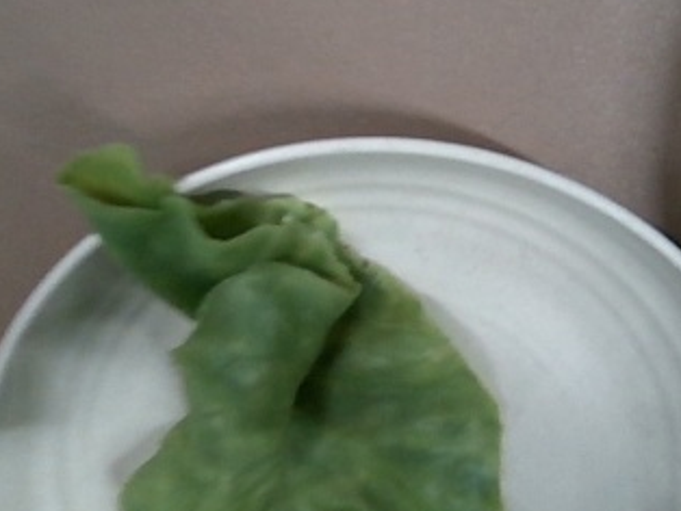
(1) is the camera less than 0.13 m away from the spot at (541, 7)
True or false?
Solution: False.
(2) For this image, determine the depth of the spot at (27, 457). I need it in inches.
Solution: 8
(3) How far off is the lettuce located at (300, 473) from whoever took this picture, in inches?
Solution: 8
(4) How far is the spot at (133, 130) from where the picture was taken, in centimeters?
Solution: 20
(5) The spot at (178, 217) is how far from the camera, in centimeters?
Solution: 17
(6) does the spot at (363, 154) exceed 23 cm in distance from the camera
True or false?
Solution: False.
